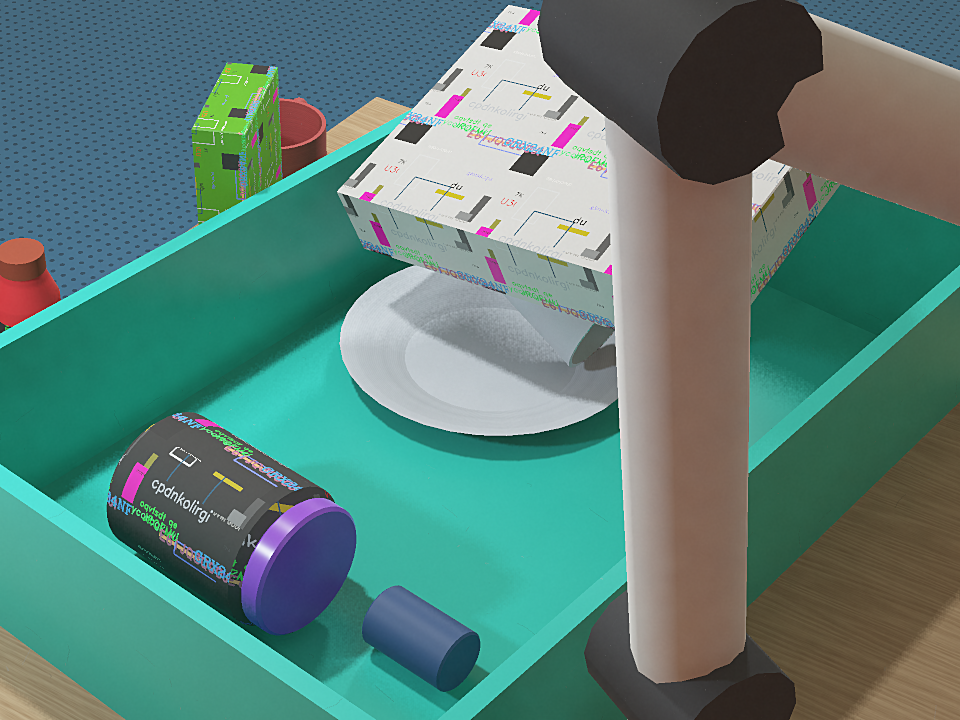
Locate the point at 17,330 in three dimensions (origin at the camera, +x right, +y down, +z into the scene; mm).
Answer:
(-273, -17, 1082)

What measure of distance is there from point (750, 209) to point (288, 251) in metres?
0.64

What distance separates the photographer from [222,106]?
120.6cm

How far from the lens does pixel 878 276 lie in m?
1.28

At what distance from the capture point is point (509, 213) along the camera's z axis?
3.776 ft

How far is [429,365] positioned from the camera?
1.25 metres

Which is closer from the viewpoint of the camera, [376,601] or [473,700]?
[473,700]

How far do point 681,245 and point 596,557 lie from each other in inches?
19.80

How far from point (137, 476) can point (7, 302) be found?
0.628 ft

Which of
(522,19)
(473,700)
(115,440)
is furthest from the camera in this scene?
(522,19)

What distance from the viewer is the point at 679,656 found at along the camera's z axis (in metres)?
0.78

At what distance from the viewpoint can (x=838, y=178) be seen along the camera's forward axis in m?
0.63

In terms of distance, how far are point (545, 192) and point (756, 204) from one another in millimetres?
140

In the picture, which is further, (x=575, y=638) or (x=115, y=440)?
(x=115, y=440)

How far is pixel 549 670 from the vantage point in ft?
2.95

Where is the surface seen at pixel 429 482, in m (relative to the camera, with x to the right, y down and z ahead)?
(-0.032, 0.078, 1.163)

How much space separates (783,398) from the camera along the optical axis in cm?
124.2
